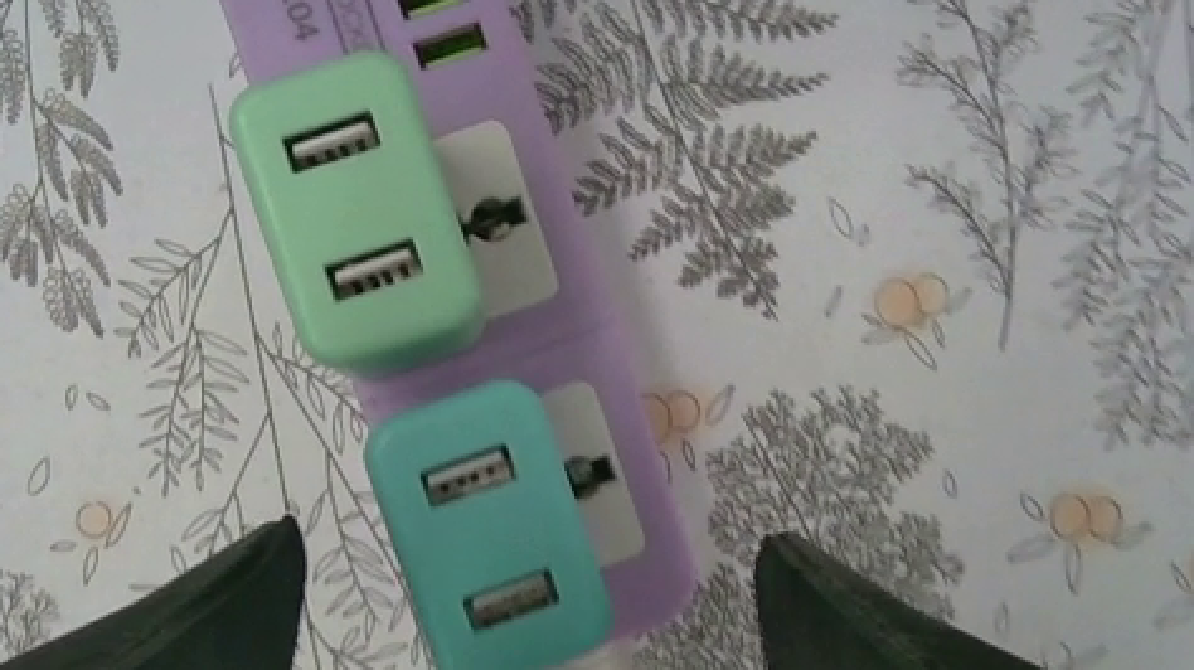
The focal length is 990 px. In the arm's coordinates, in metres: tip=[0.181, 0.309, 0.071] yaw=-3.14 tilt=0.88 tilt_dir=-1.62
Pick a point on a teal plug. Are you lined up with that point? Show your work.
Teal plug: at (484, 542)
Spot straight below the gripper: (527, 551)
Error right in the image ≈ -0.006 m
Error up in the image ≈ 0.002 m
Image right, in the arm's axes = (cos(yaw), sin(yaw)) = (cos(-3.14), sin(-3.14)) = (-1.000, -0.002)
Image up, in the arm's axes = (-sin(yaw), cos(yaw)) = (0.002, -1.000)
Move = error right × image right + error up × image up = -0.006 × (-1.000, -0.002) + 0.002 × (0.002, -1.000) = (0.006, -0.002) m
Target = tip + move = (0.181, 0.309) + (0.006, -0.002) = (0.187, 0.307) m
Length of the move = √(0.006² + (-0.002)²) = 0.006 m
Lined up (within 0.02 m)? 0.006 < 0.02, so yes
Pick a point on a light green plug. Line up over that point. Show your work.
Light green plug: at (346, 215)
Spot straight below the gripper: (527, 551)
Error right in the image ≈ -0.025 m
Error up in the image ≈ 0.047 m
Image right, in the arm's axes = (cos(yaw), sin(yaw)) = (cos(-3.14), sin(-3.14)) = (-1.000, -0.002)
Image up, in the arm's axes = (-sin(yaw), cos(yaw)) = (0.002, -1.000)
Move = error right × image right + error up × image up = -0.025 × (-1.000, -0.002) + 0.047 × (0.002, -1.000) = (0.025, -0.047) m
Target = tip + move = (0.181, 0.309) + (0.025, -0.047) = (0.206, 0.262) m
Length of the move = √(0.025² + (-0.047)²) = 0.053 m
Lined up before the move (within 0.02 m)? 0.053 ≥ 0.02, so no
